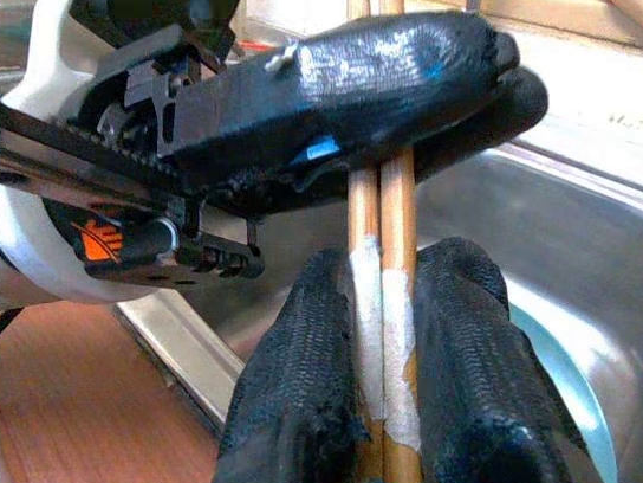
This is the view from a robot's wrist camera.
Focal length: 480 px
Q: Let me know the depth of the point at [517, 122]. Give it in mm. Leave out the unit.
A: 97
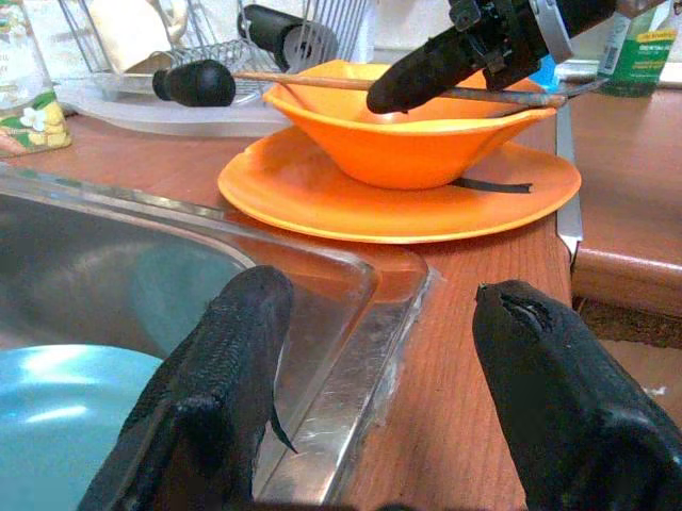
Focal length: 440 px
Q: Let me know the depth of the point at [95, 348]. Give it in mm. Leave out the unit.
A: 302
